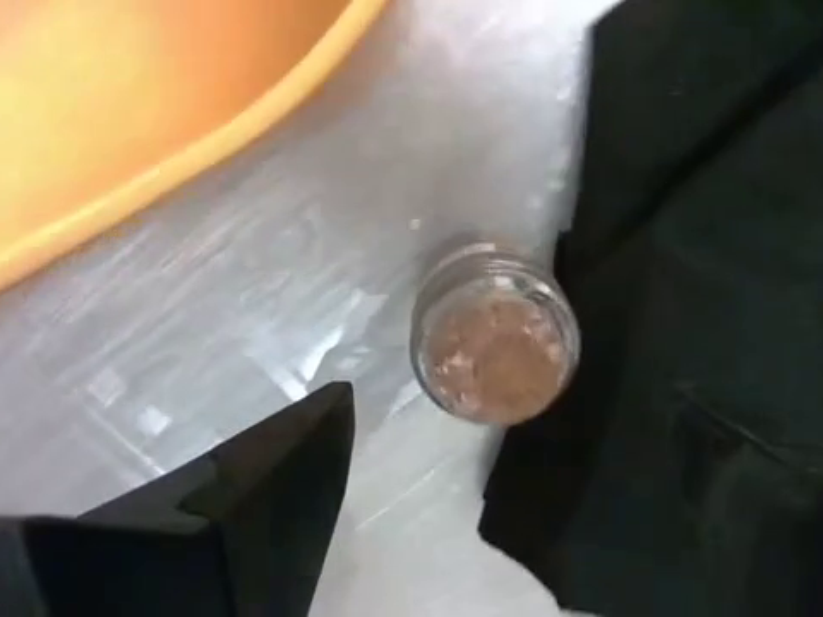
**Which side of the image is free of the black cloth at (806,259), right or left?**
Left.

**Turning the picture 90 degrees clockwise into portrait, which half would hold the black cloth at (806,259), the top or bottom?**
Bottom.

